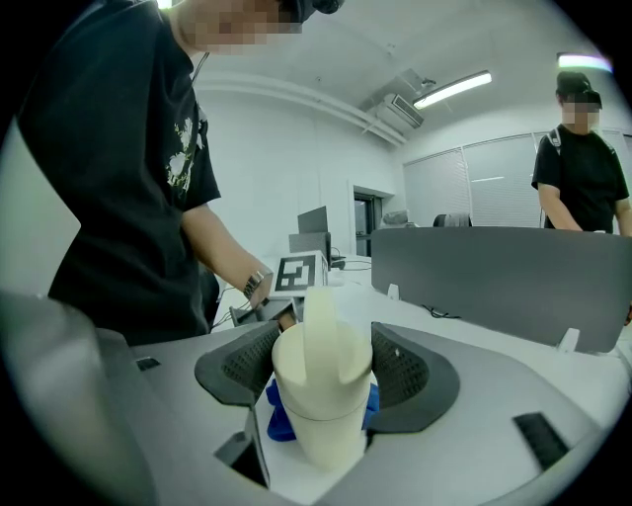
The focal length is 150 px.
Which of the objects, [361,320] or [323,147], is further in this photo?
[323,147]

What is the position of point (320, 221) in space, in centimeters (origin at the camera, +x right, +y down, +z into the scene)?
(-2.3, -25.7, 118.7)

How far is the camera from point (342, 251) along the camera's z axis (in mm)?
2182

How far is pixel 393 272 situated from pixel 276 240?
148.2 centimetres

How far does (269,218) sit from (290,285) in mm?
1653

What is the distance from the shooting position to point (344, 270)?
0.914m

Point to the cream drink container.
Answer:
[322,400]

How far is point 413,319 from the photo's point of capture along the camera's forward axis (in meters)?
0.355

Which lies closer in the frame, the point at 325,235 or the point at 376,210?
the point at 325,235

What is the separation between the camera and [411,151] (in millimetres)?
2200

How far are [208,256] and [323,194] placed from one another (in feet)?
6.309

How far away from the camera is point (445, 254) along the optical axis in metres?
0.334

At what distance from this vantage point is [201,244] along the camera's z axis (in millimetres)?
239

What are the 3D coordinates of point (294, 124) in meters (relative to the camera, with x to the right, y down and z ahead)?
(-0.396, -1.800, 1.668)

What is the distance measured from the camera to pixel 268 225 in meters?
1.658

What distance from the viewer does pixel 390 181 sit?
2629 mm

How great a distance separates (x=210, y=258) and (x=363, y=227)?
2.822 m

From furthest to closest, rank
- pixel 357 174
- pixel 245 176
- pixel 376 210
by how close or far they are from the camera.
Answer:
pixel 376 210 → pixel 357 174 → pixel 245 176
